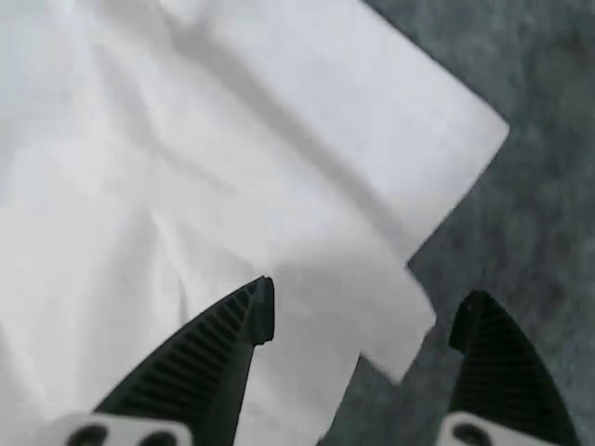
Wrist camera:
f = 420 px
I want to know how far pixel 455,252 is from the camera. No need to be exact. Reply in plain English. Pixel 455,252 is at a depth of 0.16 m.
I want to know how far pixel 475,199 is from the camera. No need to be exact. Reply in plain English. Pixel 475,199 is at a depth of 0.15 m.
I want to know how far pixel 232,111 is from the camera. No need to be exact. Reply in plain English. Pixel 232,111 is at a depth of 0.13 m.
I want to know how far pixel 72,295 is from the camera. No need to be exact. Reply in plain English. Pixel 72,295 is at a depth of 0.15 m.
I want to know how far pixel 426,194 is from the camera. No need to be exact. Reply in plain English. Pixel 426,194 is at a depth of 0.15 m.
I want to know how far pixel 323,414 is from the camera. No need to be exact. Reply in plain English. Pixel 323,414 is at a depth of 0.18 m.
